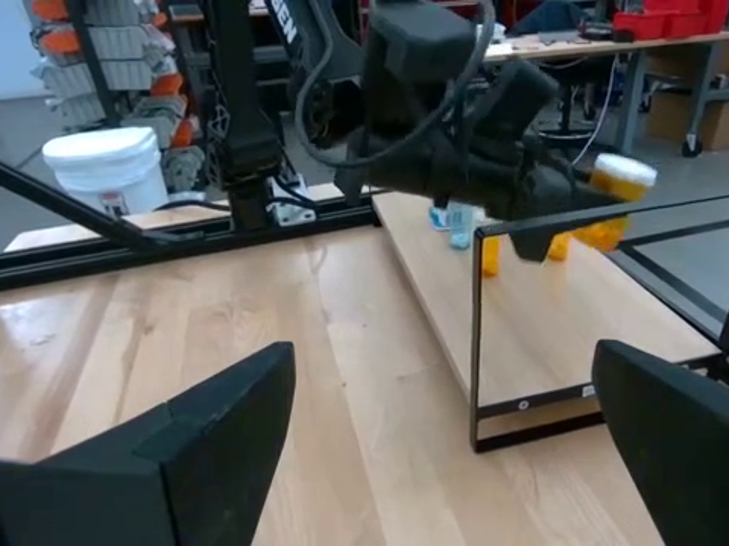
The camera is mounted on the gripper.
quick q: the spot at (99,120) under 3.3 metres from the cam? (Y/N) Y
Identify whichever of the spot at (488,156) and the spot at (132,231) lies farther from the camera. Answer in a sentence. It's the spot at (132,231).
If you stretched a string from the spot at (132,231) straight to the spot at (626,82), how long would it be? Use meters. Answer in a sentence. It comes to 3.173 metres.
Depth estimate for the spot at (315,37), please. Use meters. Answer in a sentence. The spot at (315,37) sits about 0.385 metres away.
What is the Euclidean distance between the spot at (99,120) and the spot at (488,156)? Use meters. Tell me briefly. 2.634 metres
